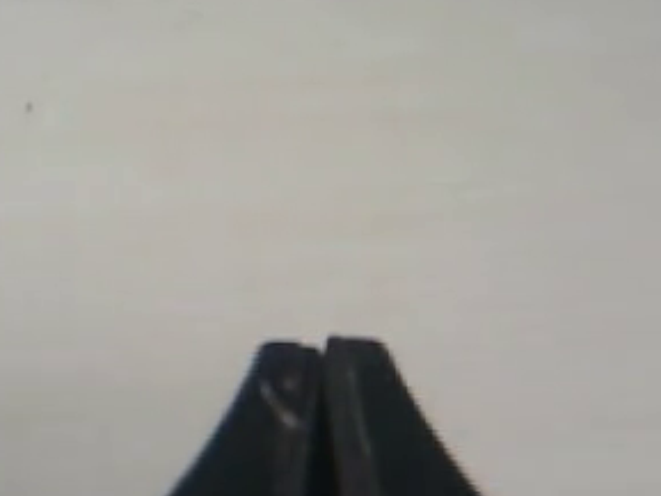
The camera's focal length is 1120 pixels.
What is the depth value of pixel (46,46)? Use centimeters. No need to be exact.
53 centimeters
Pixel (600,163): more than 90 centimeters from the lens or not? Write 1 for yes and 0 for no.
0
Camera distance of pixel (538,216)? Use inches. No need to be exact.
17 inches
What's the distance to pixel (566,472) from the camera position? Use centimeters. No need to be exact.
33 centimeters
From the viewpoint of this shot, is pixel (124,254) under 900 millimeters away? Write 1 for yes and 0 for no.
1
